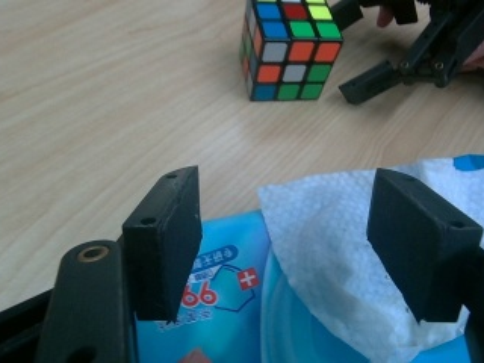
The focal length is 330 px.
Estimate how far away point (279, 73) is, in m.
0.228
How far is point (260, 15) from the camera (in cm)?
21.1
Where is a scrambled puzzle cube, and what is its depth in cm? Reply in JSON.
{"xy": [292, 38], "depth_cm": 20.6}
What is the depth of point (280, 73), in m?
0.228
